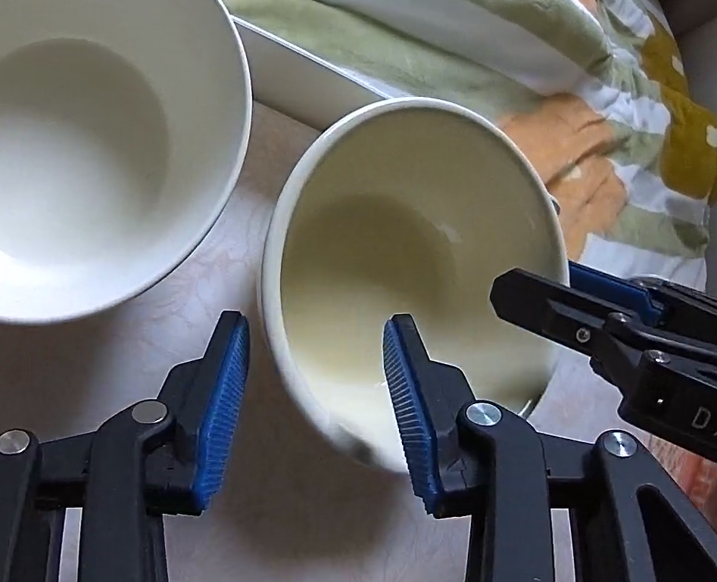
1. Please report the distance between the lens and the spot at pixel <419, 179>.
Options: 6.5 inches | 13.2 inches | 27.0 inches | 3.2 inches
6.5 inches
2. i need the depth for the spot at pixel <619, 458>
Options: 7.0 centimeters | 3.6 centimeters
7.0 centimeters
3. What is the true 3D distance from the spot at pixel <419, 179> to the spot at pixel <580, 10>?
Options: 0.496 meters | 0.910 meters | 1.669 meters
0.496 meters
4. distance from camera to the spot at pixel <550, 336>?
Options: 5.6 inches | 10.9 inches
5.6 inches
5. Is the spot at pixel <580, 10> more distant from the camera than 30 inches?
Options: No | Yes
No
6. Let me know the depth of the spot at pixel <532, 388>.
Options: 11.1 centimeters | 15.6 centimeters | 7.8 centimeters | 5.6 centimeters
15.6 centimeters
